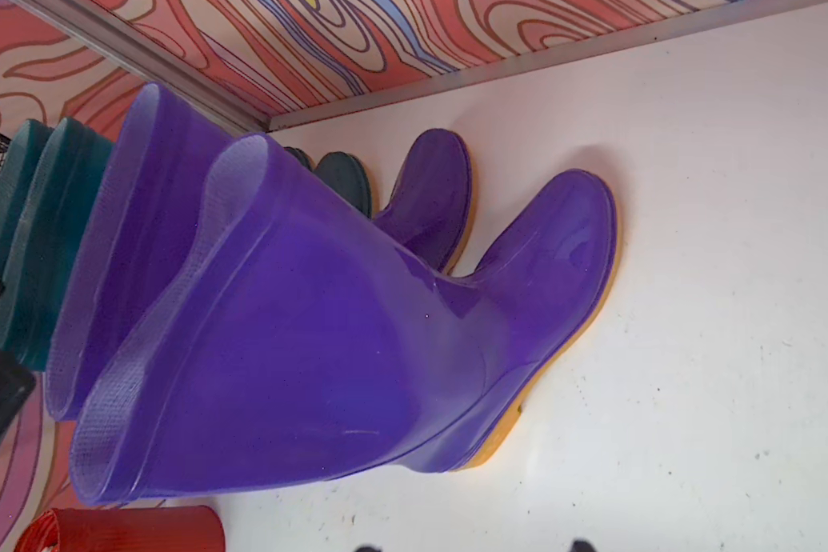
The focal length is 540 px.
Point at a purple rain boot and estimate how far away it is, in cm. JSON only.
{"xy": [312, 359], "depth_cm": 26.6}
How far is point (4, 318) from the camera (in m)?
0.336
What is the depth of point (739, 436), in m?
0.339
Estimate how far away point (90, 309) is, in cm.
27.4
